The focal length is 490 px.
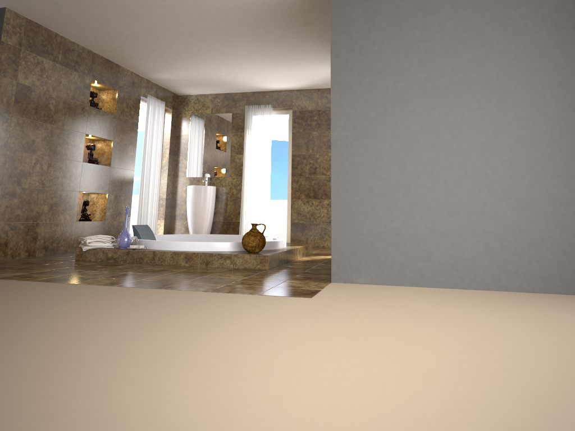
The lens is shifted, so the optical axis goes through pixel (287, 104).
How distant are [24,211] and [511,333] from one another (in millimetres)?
4764

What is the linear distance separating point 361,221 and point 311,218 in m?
4.00

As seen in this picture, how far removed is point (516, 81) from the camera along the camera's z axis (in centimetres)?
356

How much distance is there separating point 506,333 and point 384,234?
1.47m

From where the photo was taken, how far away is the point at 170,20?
17.1 feet

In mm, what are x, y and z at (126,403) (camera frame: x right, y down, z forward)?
(-420, 780, 1263)

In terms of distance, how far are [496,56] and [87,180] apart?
492 cm

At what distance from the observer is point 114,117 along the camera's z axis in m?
6.68

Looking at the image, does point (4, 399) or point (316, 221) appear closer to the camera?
point (4, 399)

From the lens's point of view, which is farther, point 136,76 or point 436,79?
point 136,76

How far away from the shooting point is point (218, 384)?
1.42 metres

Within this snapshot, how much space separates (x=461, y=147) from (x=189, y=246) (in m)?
2.71

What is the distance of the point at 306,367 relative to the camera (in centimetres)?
158

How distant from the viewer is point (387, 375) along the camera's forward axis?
152 cm

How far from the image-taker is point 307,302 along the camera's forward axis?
2.75 meters

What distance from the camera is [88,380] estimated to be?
4.68ft

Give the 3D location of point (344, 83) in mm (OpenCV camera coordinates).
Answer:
(456, -165, 3882)

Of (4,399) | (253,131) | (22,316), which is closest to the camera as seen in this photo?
(4,399)

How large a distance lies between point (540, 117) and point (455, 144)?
0.62m

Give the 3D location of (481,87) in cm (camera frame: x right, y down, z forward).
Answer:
(144, -12, 361)

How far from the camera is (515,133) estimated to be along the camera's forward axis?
3484 mm

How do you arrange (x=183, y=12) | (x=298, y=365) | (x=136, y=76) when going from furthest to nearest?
(x=136, y=76) > (x=183, y=12) > (x=298, y=365)

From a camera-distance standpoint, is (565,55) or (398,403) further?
(565,55)
